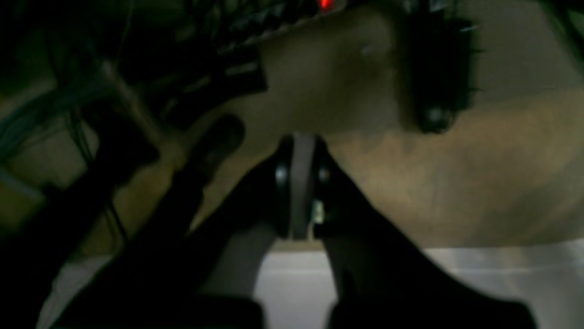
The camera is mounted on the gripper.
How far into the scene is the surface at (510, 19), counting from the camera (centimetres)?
Around 20.2 centimetres.
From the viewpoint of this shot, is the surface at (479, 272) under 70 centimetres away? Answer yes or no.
Yes
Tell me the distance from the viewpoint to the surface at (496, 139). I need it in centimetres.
26.7 centimetres or so.
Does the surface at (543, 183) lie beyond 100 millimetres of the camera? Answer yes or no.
Yes
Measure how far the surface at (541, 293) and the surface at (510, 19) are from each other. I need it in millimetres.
Close to 361 millimetres.
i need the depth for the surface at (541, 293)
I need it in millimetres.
333 millimetres from the camera.
